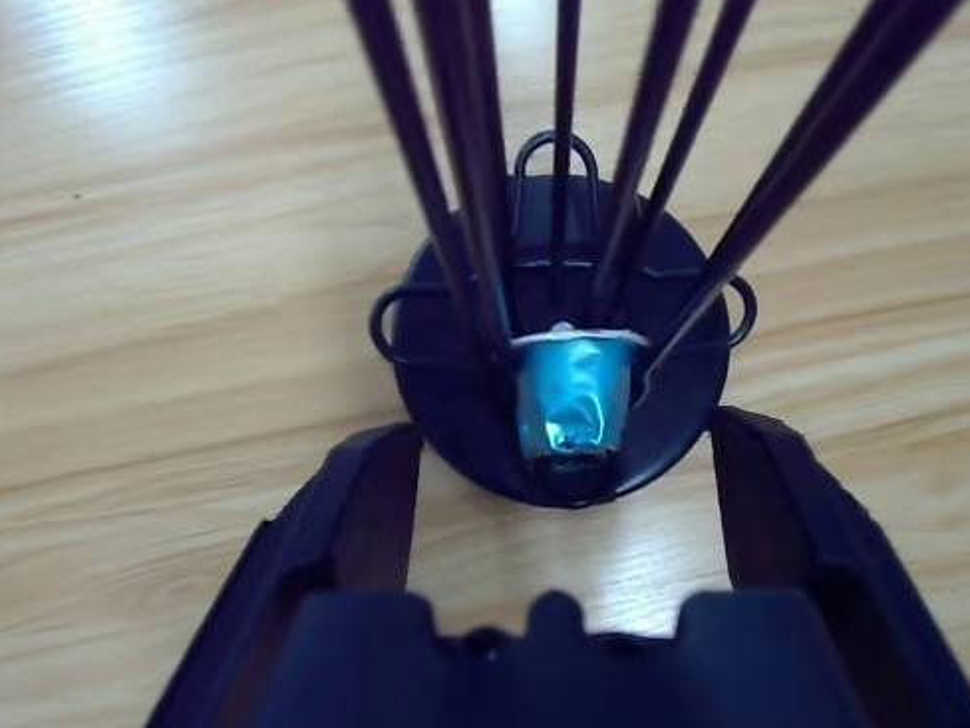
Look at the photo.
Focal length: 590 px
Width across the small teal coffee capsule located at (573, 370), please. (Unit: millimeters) Roughly 31 millimeters
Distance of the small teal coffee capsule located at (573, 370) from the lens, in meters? Roughly 0.155 meters
